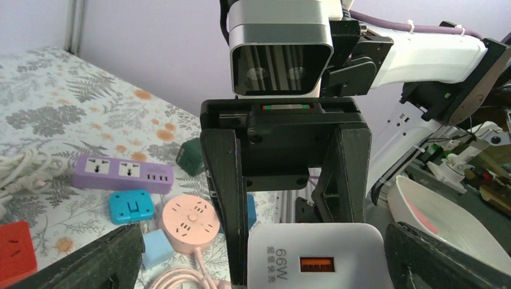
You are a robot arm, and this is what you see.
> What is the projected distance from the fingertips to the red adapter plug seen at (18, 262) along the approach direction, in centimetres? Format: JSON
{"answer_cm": 9.9}
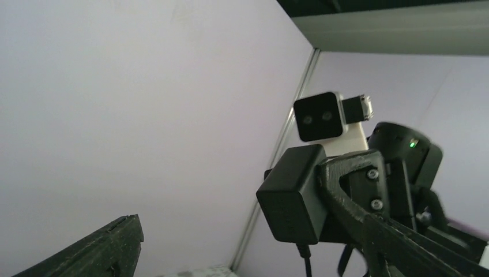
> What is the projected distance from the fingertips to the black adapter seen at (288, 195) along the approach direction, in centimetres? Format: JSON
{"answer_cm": 2.7}
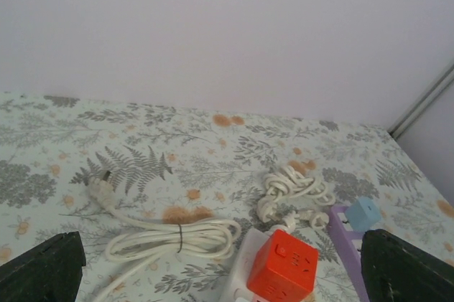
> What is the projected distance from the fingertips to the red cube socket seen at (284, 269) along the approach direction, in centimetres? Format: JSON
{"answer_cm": 18.1}
